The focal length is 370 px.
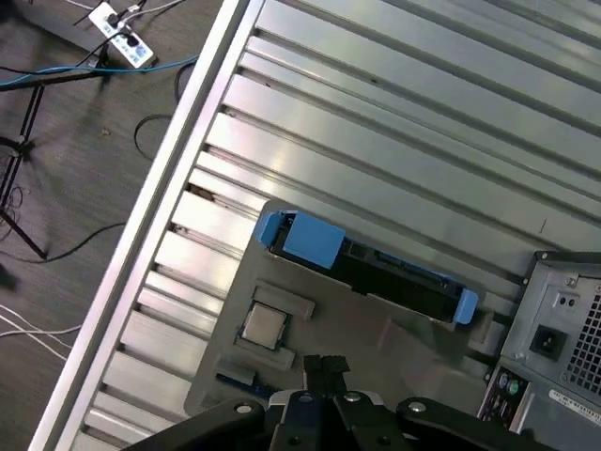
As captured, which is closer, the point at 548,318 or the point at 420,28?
the point at 548,318

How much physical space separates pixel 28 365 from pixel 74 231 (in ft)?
1.476

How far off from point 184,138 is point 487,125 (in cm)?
28.7

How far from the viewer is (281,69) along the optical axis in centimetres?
35.0

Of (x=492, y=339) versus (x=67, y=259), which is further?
(x=67, y=259)

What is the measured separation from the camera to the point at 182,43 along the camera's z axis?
3.963 ft

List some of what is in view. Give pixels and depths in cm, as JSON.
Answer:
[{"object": "small square chip", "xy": [263, 326], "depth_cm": 32.3}, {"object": "power strip", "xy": [122, 42], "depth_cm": 117.6}, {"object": "grey holder", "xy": [376, 337], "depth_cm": 33.2}, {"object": "floor", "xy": [75, 187], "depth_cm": 118.6}, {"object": "disk", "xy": [376, 272], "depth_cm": 18.8}]

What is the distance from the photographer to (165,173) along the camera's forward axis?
346mm

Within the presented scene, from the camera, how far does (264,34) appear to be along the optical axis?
354 mm

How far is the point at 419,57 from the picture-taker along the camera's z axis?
357 mm

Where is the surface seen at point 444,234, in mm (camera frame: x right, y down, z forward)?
(135, 4, 344)

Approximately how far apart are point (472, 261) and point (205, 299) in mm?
250

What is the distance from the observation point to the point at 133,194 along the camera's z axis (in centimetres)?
119.1

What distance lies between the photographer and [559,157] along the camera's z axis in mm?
350

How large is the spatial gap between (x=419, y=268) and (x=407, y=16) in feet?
0.913

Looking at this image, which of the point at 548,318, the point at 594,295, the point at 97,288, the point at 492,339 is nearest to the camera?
the point at 594,295

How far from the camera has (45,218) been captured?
3.877 feet

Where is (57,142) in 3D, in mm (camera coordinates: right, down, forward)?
(-774, -281, 1187)
